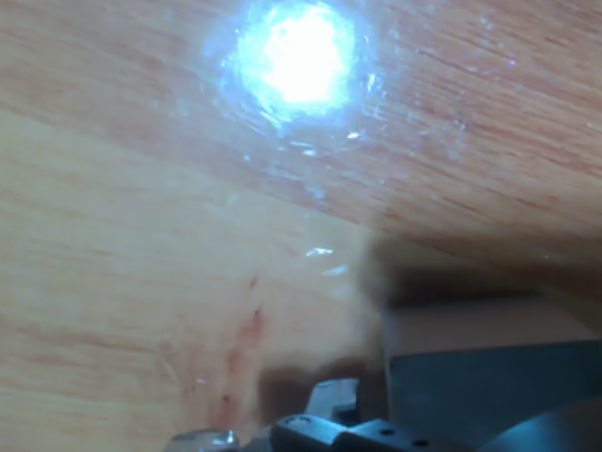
- Estimate depth: the spot at pixel [48, 301]. Measure in mm. Don't use digits.
- Two hundred sixty-one millimetres.
- Estimate depth: the spot at pixel [174, 251]. Measure in mm. Don't use digits.
- Two hundred fifty-seven millimetres.
- Estimate depth: the spot at pixel [152, 48]. Measure in mm. Don't use digits.
- Two hundred fifty millimetres.
- Estimate depth: the spot at pixel [353, 202]. Measure in mm. Don't use digits.
- Two hundred fifty-one millimetres.
- Estimate depth: the spot at pixel [333, 96]. Measure in mm. Don't use digits.
- Two hundred forty-eight millimetres.
- Estimate depth: the spot at pixel [287, 315]. Measure in mm. Don't use digits.
- Two hundred fifty-six millimetres.
- Checking: how far is the spot at pixel [48, 301] from the spot at pixel [174, 251] in mm? Don't use digits.
- Forty-eight millimetres.
- Give the 3D distance separating the spot at pixel [287, 315] and the spot at pixel [530, 107]. Measure in mm. Don't use digits.
- One hundred fifteen millimetres.
